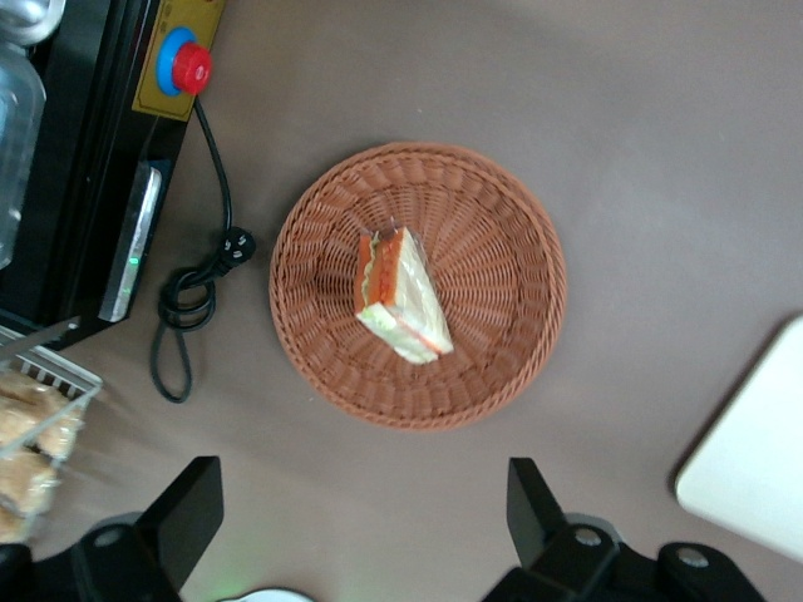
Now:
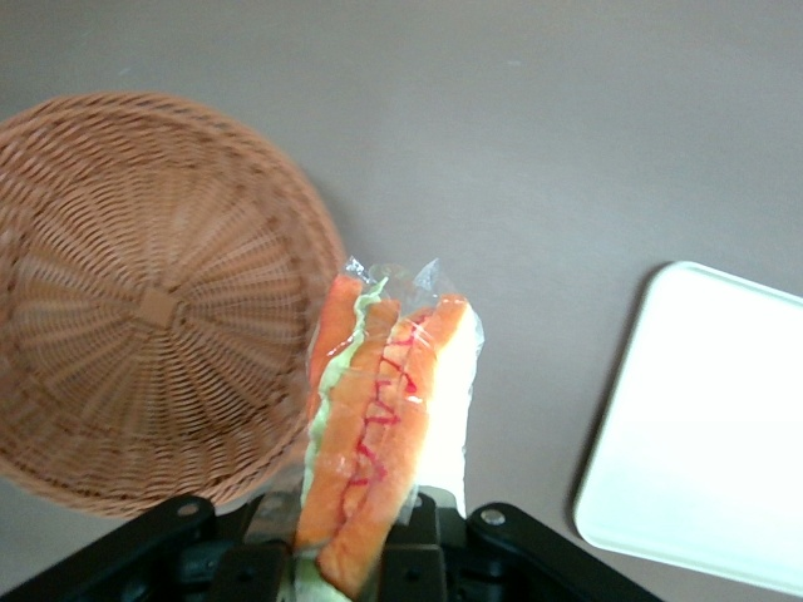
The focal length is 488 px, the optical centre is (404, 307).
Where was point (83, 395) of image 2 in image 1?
[355, 338]
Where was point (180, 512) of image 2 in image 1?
on the gripper
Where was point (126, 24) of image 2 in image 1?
[429, 77]
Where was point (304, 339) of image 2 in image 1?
[512, 325]
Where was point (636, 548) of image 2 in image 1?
[717, 514]
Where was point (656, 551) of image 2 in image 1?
[733, 519]
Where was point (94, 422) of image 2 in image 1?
[359, 357]
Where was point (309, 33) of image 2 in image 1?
[563, 96]
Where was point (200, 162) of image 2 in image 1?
[469, 191]
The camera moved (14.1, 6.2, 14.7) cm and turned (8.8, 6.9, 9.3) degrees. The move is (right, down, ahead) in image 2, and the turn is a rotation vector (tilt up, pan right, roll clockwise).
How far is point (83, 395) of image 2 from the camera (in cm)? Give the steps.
In image 1: (355, 338)
Lens distortion: small
With the camera's turn undone = (355, 338) rotated by (-8.8, -6.9, -9.3) degrees = (305, 429)
Parallax in x = 305 − 83 = 222 px
Pixels from centre = 305 − 404 = -99 px
Depth = (focal length × move right − pixels from centre × move ahead) / parallax = (488 × 14.1 − (-99) × 14.7) / 222 = (6880.8 − (-1455.3)) / 222 = 8336.1 / 222 = 37.6 cm
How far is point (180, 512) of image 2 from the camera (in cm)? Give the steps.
In image 1: it moves with the camera, so can't triangulate
Depth ≈ 11.0 cm
